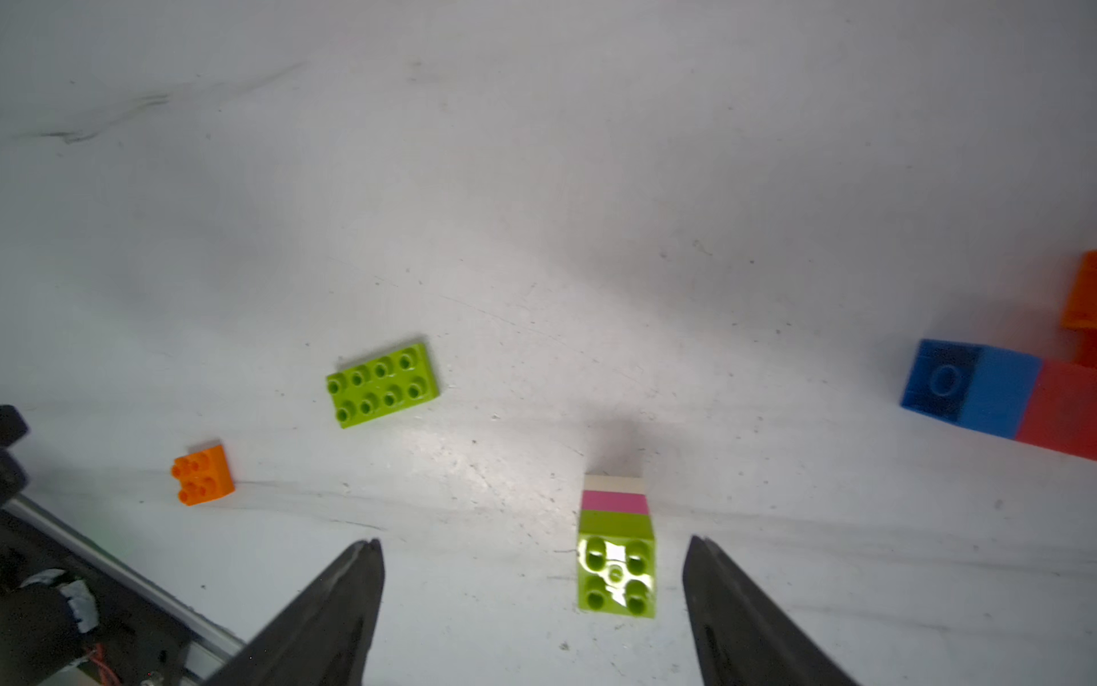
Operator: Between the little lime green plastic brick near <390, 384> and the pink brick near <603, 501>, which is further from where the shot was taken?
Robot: the little lime green plastic brick
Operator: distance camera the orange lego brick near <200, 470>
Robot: 10 inches
